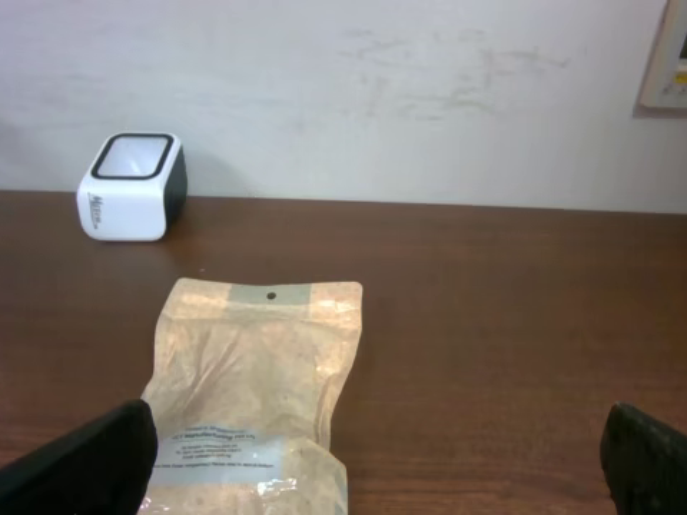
From the lens, the spot at column 387, row 396 is about 32 centimetres away.
The distance from the camera to the spot at column 212, row 253 is 51 centimetres.
The depth of the spot at column 138, row 95 is 59 centimetres.
The estimated depth of the spot at column 266, row 195 from the camera is 65 centimetres.
The spot at column 484, row 461 is at a depth of 28 centimetres.
The camera is separated from the spot at column 241, row 206 by 61 centimetres.
